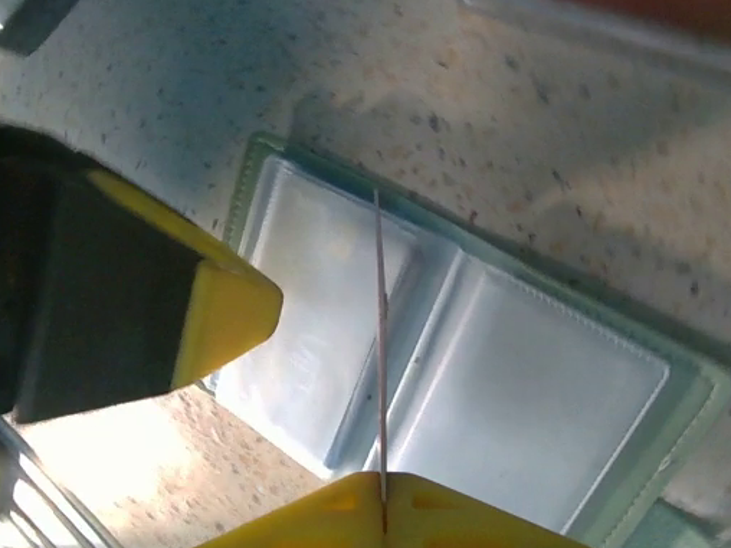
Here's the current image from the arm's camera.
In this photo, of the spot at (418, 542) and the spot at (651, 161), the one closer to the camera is the spot at (418, 542).
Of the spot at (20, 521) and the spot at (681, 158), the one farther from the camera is the spot at (20, 521).
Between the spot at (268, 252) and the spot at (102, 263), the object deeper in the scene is the spot at (268, 252).
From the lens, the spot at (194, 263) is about one hundred thirty-five millimetres away.
